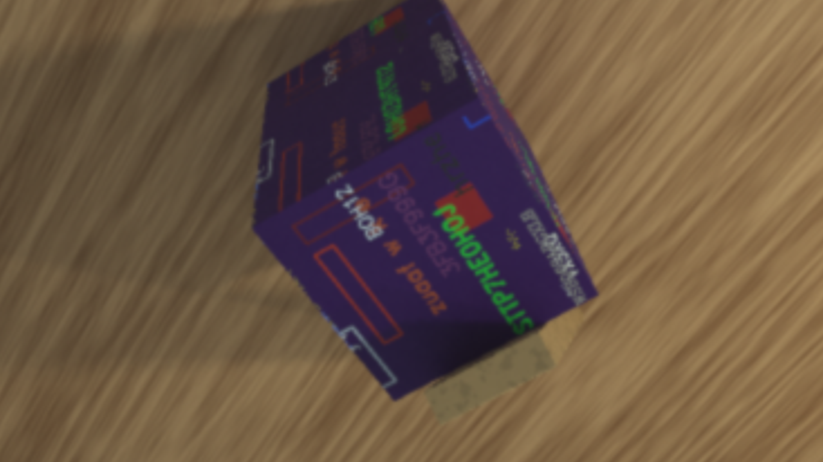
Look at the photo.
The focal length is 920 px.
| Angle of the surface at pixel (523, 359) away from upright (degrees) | 53 |
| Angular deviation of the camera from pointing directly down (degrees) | 32 |
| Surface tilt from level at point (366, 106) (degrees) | 90 |
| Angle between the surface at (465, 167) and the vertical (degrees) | 90 |
